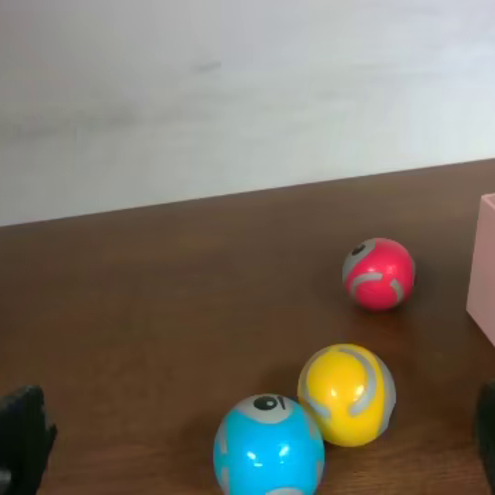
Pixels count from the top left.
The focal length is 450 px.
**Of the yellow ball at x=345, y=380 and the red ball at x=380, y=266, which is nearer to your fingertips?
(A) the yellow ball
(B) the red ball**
A

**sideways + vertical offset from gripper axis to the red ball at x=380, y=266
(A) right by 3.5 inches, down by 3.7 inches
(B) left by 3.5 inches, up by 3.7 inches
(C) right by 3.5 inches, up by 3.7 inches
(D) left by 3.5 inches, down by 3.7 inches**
A

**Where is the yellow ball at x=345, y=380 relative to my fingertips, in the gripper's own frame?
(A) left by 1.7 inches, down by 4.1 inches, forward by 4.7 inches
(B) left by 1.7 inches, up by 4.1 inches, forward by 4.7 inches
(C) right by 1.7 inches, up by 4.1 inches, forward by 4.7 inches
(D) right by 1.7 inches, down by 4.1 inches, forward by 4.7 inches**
D

